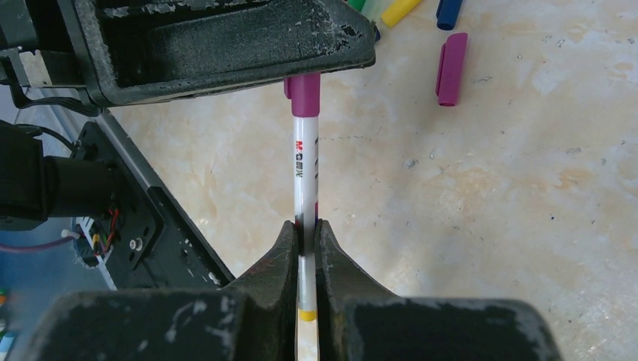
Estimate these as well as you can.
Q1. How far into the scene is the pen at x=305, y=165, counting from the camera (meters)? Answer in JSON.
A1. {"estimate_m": 0.13}

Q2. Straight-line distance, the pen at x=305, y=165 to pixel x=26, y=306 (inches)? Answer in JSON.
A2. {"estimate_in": 22}

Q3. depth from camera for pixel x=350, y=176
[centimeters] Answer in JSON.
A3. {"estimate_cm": 23}

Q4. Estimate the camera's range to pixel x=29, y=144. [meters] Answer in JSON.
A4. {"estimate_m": 0.29}

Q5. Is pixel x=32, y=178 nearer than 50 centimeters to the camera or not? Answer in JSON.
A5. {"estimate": true}

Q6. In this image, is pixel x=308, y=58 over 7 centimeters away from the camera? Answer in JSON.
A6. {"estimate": true}

